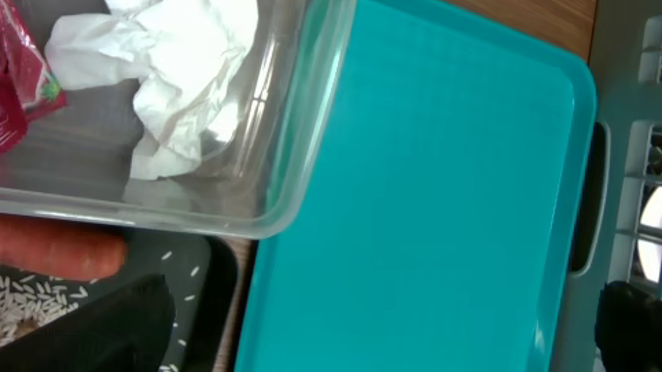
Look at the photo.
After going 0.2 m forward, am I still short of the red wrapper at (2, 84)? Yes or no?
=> no
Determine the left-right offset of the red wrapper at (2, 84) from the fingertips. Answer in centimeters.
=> left by 18.6
